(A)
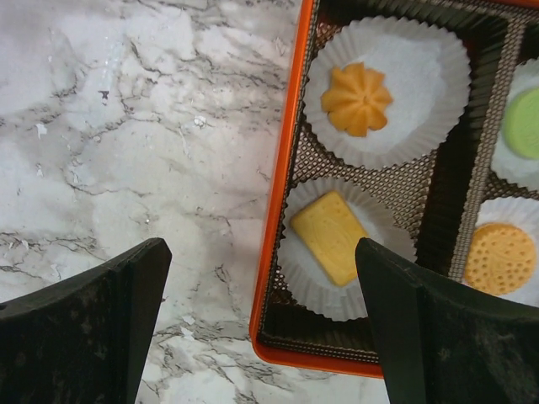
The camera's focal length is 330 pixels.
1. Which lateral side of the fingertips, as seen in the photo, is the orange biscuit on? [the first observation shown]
right
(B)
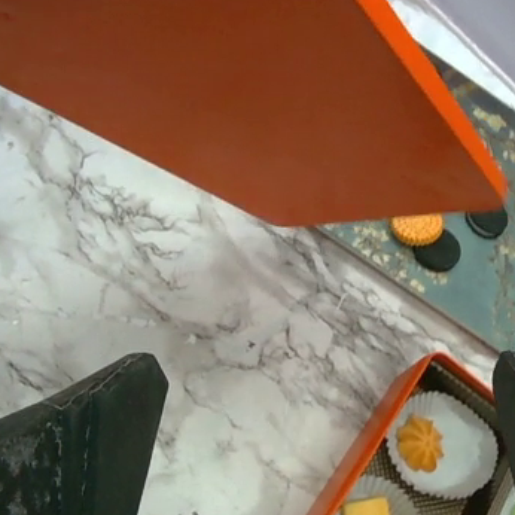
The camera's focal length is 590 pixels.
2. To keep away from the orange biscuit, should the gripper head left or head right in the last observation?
left
